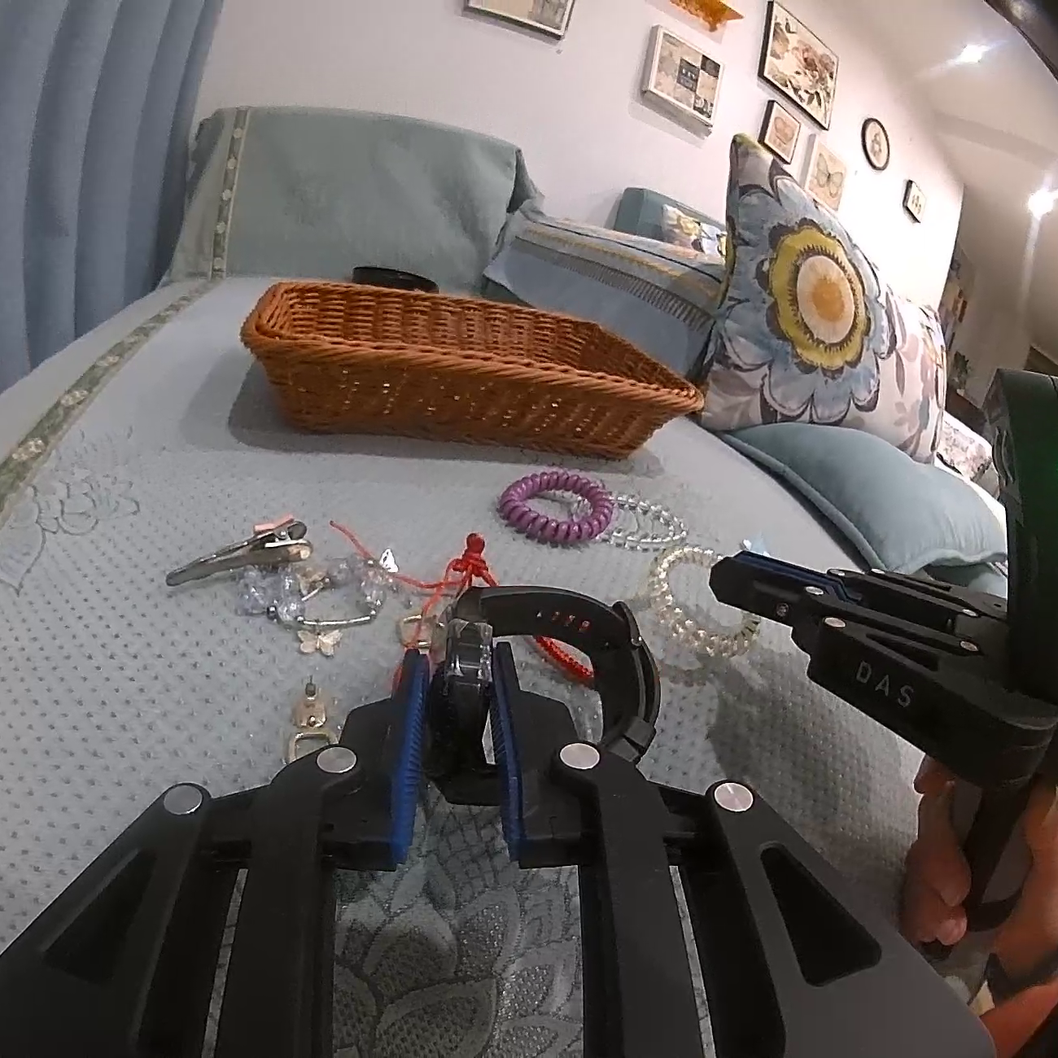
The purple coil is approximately 5.6 cm in width.
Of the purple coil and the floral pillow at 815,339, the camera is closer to the purple coil.
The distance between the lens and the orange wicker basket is 22.6 cm.
